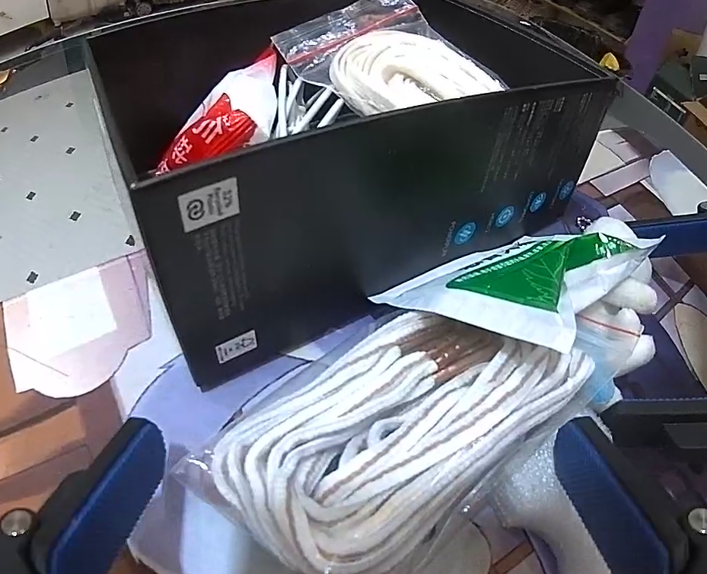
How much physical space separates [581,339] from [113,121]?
14.1cm

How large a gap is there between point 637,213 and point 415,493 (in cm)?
21.2

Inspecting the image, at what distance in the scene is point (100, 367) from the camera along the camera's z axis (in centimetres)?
13.7

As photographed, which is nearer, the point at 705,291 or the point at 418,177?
the point at 418,177

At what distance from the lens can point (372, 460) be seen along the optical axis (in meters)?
0.099

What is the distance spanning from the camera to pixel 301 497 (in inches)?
3.70

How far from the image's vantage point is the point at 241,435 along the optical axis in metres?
0.111

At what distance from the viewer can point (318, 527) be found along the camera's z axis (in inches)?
3.54

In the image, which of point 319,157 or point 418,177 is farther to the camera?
point 418,177

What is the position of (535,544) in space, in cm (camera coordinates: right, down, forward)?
(5.4, 7.7, 11.6)

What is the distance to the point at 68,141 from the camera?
0.712ft

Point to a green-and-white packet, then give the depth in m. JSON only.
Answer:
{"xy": [524, 275], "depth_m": 0.125}

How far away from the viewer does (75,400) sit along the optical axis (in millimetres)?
128

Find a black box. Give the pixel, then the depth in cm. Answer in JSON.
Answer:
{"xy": [364, 205], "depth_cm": 12.0}

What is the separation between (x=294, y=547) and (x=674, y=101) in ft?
4.734

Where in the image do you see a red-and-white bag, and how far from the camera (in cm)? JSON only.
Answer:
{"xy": [219, 130], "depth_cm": 14.3}

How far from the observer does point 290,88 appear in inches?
7.03

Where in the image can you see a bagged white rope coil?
(409,72)

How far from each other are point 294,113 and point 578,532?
17.4cm

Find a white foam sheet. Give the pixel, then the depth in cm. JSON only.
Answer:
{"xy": [561, 540], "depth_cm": 10.6}

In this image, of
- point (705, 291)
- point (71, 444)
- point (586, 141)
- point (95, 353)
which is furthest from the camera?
point (705, 291)

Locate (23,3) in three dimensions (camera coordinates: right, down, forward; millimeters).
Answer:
(-1143, -971, 1081)
